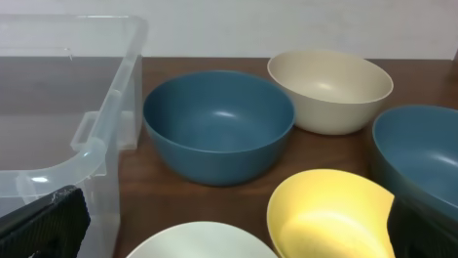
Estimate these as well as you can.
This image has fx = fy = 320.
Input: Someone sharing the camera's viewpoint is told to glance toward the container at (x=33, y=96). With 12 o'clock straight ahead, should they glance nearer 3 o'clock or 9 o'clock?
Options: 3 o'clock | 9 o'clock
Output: 9 o'clock
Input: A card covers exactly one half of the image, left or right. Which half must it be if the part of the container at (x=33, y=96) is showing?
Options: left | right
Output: right
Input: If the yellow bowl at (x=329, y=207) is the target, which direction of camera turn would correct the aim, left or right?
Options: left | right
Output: right
